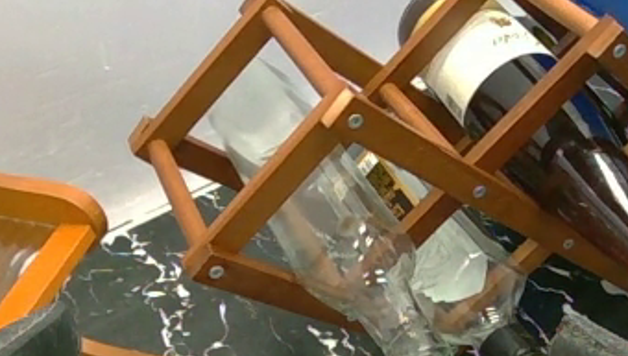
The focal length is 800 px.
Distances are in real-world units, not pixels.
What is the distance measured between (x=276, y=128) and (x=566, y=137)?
0.564 ft

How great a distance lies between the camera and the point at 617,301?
583 millimetres

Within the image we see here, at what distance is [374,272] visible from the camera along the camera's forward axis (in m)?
0.402

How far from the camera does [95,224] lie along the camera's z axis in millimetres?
420

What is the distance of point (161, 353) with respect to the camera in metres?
0.554

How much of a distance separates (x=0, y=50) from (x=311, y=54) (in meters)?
0.253

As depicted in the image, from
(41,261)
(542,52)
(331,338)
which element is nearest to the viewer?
(41,261)

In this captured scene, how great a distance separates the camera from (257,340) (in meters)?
0.562

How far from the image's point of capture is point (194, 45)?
2.131 feet

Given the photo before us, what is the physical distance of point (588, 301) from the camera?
58.3cm

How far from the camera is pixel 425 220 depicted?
455 mm

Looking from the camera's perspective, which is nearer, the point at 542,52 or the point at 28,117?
the point at 542,52

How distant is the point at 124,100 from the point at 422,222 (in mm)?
288

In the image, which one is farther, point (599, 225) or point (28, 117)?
point (28, 117)

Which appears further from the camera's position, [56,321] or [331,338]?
[331,338]

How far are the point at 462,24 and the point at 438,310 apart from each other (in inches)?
7.27

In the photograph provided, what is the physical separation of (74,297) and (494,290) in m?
0.312

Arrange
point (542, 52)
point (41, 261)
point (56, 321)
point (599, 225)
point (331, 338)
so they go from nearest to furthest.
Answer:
point (56, 321)
point (41, 261)
point (599, 225)
point (542, 52)
point (331, 338)

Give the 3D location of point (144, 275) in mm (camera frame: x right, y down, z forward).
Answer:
(-130, 76, 613)

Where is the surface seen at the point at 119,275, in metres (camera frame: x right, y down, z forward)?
(-0.150, 0.076, 0.614)

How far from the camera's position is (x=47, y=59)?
1.898 ft

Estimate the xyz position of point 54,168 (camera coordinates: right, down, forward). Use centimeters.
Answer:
(-20.0, -0.6, 62.0)

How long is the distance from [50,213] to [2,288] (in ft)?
0.159
